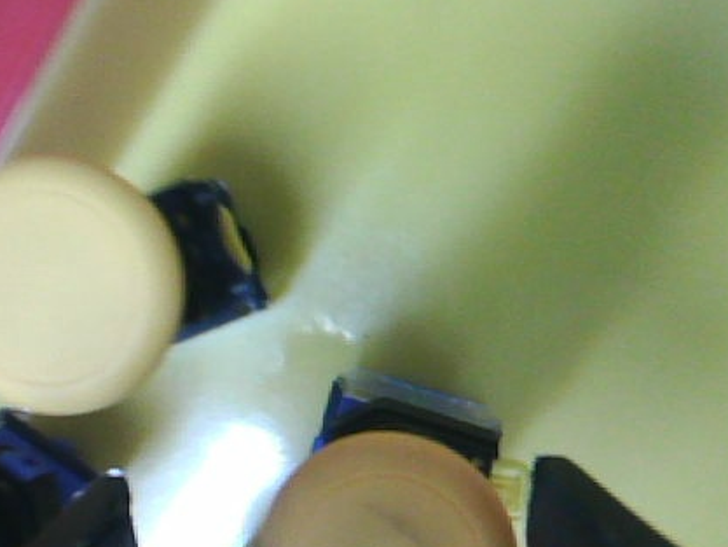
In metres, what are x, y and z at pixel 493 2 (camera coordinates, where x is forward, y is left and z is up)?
(0.195, -0.029, 0.060)

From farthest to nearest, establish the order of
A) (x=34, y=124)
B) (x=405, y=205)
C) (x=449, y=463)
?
(x=405, y=205) > (x=34, y=124) > (x=449, y=463)

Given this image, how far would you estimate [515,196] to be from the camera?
0.197 meters

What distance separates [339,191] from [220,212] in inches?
1.64

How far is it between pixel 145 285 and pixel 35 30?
7.6cm

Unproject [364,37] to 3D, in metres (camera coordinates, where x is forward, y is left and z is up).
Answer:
(0.198, 0.000, 0.054)

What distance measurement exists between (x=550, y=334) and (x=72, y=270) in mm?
113

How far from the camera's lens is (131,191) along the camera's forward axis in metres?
0.127

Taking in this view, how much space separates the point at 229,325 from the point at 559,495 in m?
0.116

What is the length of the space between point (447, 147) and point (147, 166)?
7.1 cm

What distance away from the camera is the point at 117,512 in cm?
10.0

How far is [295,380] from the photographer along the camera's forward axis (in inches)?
7.96

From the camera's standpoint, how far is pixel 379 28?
0.198m

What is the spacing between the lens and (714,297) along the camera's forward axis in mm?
194

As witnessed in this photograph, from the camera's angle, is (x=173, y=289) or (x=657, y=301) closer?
(x=173, y=289)

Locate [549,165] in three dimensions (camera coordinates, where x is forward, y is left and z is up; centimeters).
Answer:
(19.6, -4.1, 2.4)

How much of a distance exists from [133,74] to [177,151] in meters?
0.020

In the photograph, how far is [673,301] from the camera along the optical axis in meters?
0.195

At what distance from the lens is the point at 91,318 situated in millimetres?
125

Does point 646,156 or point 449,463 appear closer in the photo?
point 449,463

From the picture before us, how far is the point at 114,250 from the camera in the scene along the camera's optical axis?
0.407 ft

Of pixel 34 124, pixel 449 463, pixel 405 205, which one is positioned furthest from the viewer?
pixel 405 205

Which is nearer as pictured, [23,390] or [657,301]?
[23,390]
